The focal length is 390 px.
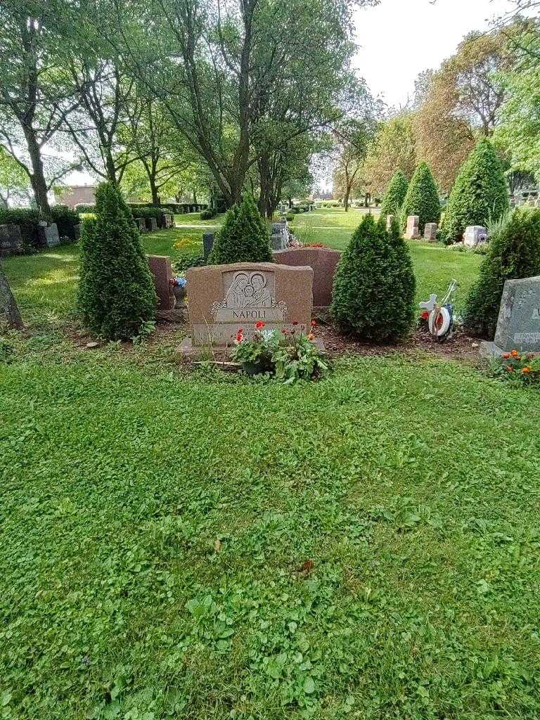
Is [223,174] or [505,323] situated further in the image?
[223,174]

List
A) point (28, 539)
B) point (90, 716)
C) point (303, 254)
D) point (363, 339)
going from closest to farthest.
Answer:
1. point (90, 716)
2. point (28, 539)
3. point (363, 339)
4. point (303, 254)

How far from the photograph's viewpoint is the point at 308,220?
28922 mm

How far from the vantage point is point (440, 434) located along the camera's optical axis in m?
3.26

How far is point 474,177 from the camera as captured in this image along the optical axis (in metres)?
14.7

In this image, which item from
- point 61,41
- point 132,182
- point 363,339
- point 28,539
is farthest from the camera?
point 132,182

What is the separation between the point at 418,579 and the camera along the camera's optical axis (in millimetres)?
2080

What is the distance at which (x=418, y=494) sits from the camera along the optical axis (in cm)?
265

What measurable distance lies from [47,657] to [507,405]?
394 cm

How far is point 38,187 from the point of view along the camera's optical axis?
1555 centimetres

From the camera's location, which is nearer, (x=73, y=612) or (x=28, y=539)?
(x=73, y=612)

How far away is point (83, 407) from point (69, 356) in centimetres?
166

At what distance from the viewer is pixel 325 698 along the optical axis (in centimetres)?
160

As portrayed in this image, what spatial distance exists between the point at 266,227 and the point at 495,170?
12.0 m

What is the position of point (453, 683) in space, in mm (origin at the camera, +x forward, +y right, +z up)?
(1636, 772, -1359)

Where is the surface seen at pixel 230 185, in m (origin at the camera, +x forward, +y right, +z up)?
(10.25, -1.03, 4.60)

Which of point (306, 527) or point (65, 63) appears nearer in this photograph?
point (306, 527)

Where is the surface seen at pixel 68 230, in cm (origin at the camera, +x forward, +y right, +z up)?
(1645, -851, 548)

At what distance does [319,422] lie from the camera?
135 inches

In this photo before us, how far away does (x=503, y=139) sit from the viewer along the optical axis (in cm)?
1705

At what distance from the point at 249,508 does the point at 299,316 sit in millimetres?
2985

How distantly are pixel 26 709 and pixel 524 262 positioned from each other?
20.2ft

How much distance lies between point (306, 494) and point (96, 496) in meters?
1.44
